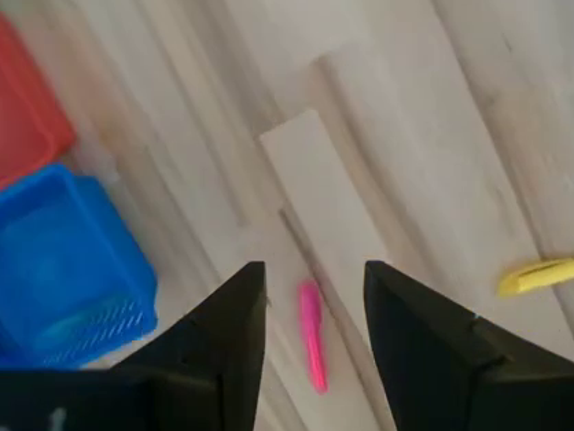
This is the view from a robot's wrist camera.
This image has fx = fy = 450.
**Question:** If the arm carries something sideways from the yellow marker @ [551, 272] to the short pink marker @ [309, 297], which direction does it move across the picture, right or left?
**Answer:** left

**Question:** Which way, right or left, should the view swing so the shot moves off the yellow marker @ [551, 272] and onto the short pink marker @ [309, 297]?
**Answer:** left

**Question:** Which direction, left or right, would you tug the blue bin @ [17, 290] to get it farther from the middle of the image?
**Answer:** left

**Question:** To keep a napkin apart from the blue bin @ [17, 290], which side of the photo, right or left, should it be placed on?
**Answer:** right

